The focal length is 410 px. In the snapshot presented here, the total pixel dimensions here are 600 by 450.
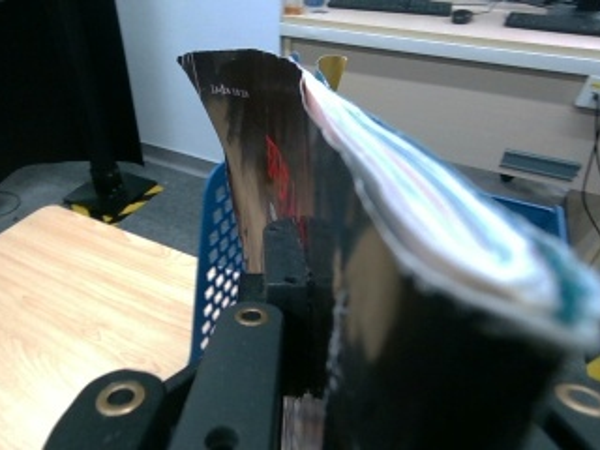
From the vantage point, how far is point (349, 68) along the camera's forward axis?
1411 millimetres

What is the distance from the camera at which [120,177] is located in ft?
6.24

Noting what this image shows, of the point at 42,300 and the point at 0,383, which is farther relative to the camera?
the point at 42,300

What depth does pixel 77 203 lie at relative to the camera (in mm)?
1760

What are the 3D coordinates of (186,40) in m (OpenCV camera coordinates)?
(-0.449, -0.730, 1.574)

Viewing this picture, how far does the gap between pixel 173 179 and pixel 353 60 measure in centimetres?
102.1

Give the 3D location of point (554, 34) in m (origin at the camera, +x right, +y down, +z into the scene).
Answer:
(0.745, -0.561, 1.251)

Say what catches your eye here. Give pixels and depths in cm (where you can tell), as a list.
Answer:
- magazine (359, 216)
- rack (220, 254): 37.3 cm

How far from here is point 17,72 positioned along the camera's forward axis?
149.2cm

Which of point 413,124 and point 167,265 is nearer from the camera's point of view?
point 167,265

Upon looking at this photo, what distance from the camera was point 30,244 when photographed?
63.8 centimetres

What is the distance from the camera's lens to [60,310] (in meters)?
0.54

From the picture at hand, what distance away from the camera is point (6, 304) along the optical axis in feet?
1.78

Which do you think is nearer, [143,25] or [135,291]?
[135,291]

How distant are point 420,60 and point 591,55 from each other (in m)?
0.44

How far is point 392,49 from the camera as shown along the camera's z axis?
4.284 ft

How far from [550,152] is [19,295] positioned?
4.705 ft

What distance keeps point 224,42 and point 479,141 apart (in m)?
0.98
